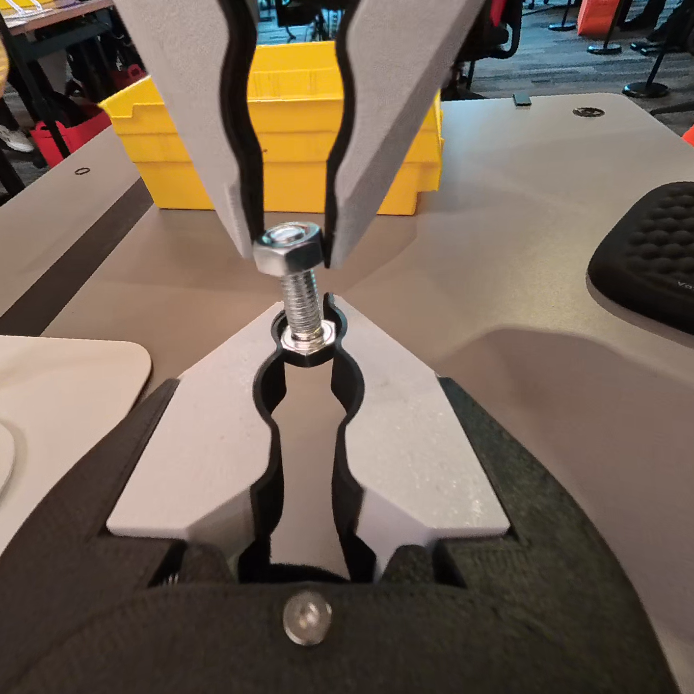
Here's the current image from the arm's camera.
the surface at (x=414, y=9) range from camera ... 7 centimetres.
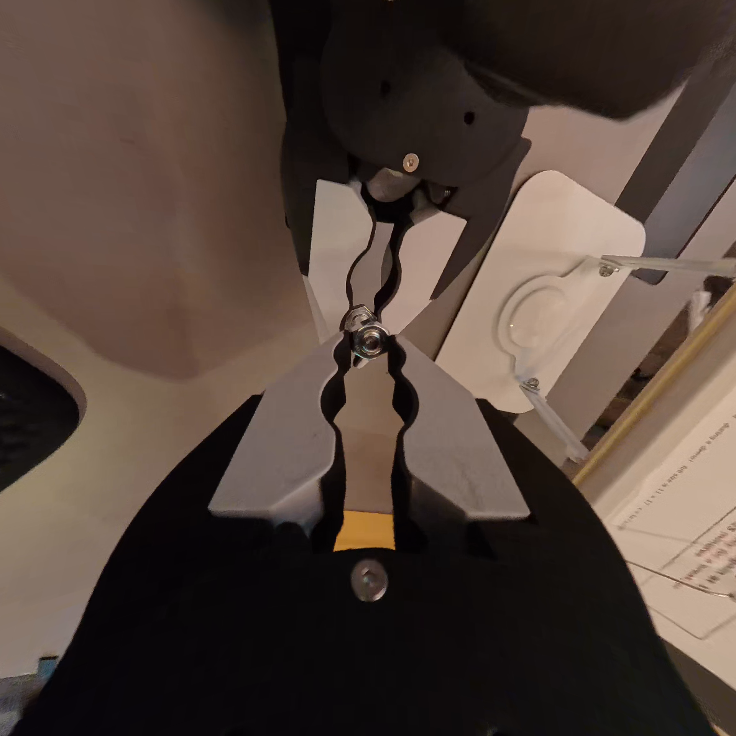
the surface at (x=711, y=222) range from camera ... 32 centimetres.
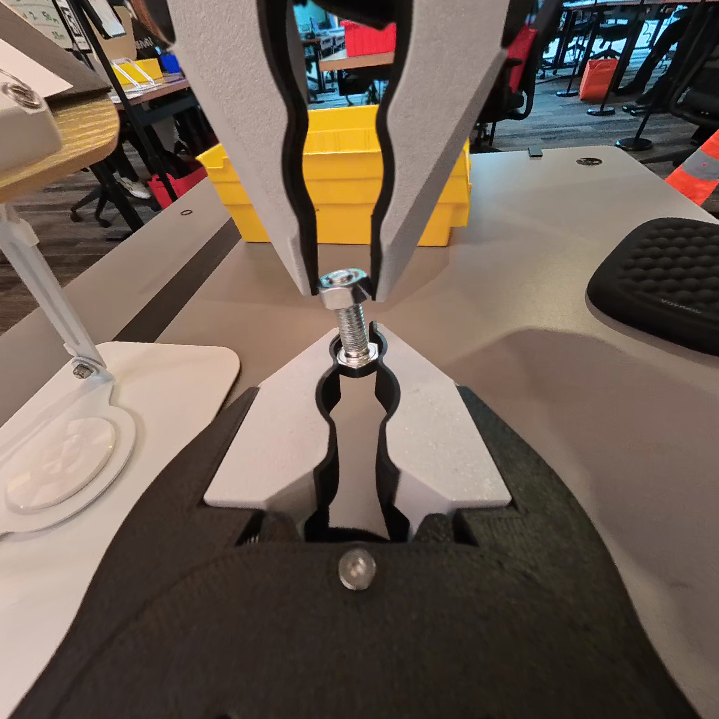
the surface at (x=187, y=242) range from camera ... 43 centimetres.
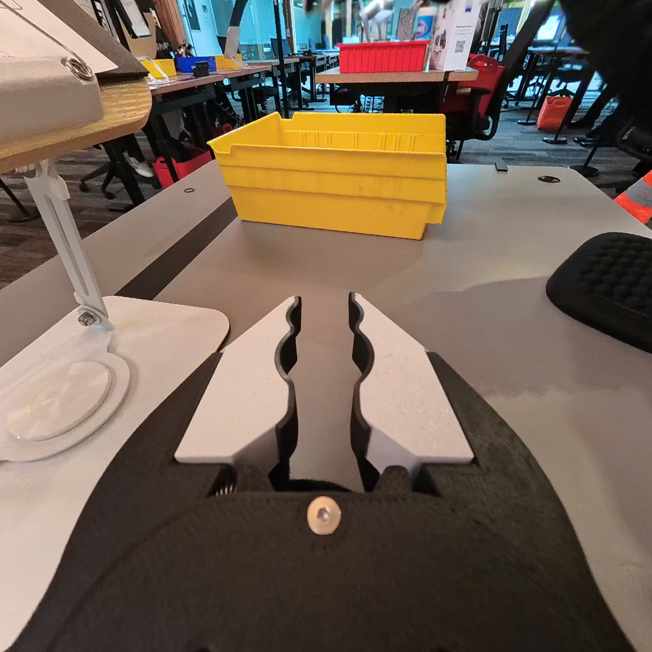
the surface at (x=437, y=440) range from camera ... 7 centimetres.
